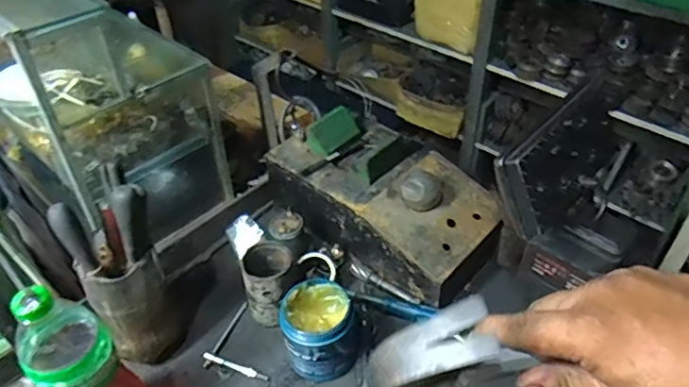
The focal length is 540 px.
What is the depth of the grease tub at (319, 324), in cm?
69.0
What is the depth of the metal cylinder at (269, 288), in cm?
74.8
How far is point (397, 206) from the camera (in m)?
0.770
